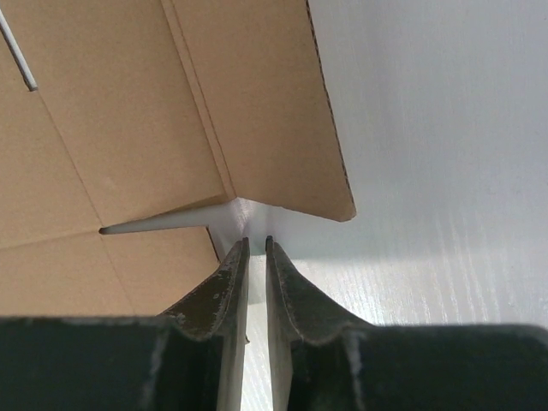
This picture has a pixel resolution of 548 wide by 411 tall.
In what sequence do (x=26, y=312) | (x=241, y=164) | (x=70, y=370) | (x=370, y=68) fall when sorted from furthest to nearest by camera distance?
(x=26, y=312), (x=241, y=164), (x=370, y=68), (x=70, y=370)

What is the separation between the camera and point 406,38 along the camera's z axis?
0.379 ft

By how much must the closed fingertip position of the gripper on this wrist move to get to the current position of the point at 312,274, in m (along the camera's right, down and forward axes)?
(0.024, 0.009, 0.005)

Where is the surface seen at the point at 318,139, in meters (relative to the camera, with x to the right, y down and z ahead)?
(0.016, -0.023, 0.133)

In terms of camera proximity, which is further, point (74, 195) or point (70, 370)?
point (74, 195)

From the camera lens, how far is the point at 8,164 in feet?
0.496

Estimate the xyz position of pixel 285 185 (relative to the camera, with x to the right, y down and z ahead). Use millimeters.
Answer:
(4, -7, 142)

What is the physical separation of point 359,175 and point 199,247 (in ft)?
0.234

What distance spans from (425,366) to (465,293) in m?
0.139

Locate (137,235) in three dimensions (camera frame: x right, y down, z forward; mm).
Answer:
(-59, 14, 154)

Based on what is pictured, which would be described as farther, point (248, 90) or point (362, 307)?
point (362, 307)

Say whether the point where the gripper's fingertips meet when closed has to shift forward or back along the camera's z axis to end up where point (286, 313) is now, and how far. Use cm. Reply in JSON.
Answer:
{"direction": "back", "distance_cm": 7.2}

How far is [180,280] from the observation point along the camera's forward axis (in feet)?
0.535

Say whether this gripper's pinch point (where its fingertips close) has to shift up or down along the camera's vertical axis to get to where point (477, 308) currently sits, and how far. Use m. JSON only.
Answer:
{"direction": "down", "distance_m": 0.022}

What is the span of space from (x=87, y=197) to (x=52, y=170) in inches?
0.73

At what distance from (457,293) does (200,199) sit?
0.364 feet

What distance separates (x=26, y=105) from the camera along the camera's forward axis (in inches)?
5.50

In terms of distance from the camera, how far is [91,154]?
0.475 ft

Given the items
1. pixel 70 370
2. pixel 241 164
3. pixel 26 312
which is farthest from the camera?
pixel 26 312

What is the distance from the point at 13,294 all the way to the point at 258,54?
0.568 ft

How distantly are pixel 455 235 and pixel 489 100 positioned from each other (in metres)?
0.050

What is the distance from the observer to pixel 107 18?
12.2cm

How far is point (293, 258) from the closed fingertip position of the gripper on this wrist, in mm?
16

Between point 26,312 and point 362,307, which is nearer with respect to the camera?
point 362,307

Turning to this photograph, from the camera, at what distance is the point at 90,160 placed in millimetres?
146

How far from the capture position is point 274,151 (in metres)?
0.138

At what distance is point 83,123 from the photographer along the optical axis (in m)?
0.140
